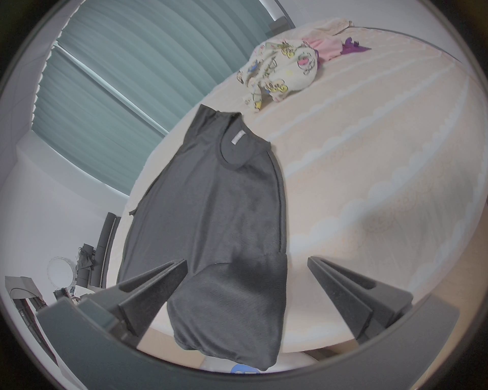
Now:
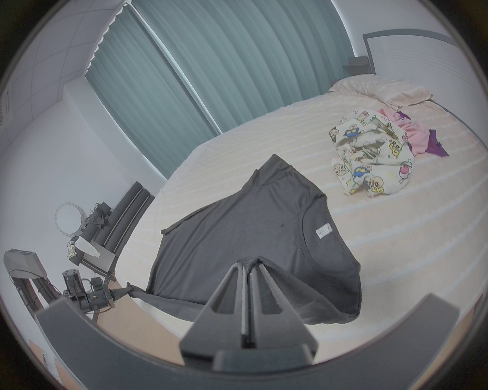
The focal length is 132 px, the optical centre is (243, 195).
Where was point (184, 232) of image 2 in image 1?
[138, 223]
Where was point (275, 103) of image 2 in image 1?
[210, 87]
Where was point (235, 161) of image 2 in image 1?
[173, 145]
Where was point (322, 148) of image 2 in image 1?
[238, 95]
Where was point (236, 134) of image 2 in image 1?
[177, 126]
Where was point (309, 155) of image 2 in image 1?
[227, 106]
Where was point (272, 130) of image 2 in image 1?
hidden
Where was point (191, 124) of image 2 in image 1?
[139, 136]
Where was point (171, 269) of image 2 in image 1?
[131, 260]
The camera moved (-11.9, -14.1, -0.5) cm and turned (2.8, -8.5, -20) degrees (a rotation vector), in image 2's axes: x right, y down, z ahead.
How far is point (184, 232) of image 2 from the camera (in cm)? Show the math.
Same point in image 1: (138, 223)
Lens distortion: too large to triangulate
Depth by eye ≈ 44.9 cm
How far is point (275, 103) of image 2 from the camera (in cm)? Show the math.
Same point in image 1: (210, 87)
Lens distortion: too large to triangulate
Depth by eye ≈ 125.0 cm
